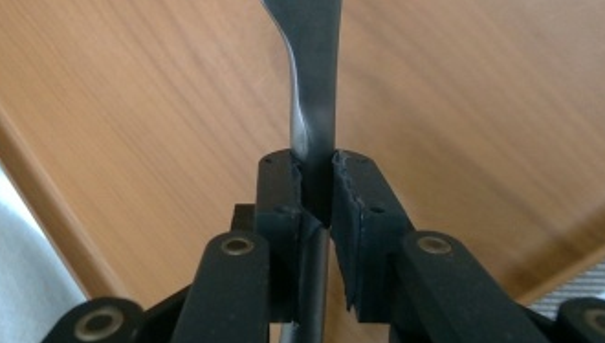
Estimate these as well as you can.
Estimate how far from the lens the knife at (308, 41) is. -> 3.4 inches.
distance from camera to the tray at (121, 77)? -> 6.8 inches.
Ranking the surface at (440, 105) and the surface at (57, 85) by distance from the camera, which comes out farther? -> The surface at (57, 85).
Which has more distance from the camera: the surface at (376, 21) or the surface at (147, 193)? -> The surface at (147, 193).
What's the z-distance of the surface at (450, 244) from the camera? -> 2.8 inches.
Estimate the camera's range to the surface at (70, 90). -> 7.2 inches.
